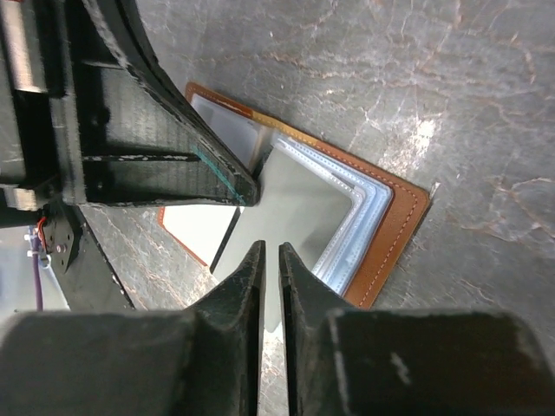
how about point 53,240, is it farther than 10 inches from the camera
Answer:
yes
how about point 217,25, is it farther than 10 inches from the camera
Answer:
no
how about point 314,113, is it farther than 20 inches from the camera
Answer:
no
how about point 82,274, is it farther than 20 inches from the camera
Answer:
no
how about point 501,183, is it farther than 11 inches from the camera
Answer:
no
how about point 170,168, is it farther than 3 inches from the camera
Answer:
yes
